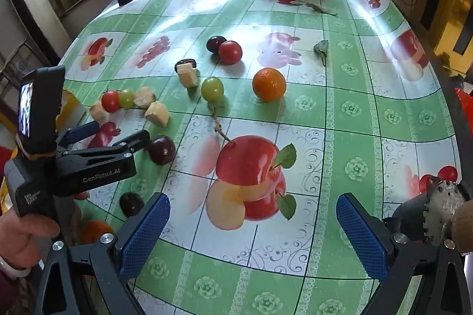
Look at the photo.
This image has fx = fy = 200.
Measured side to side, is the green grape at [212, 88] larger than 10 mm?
yes
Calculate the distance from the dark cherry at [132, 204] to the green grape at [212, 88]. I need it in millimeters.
142
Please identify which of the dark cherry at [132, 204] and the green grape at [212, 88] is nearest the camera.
dark cherry
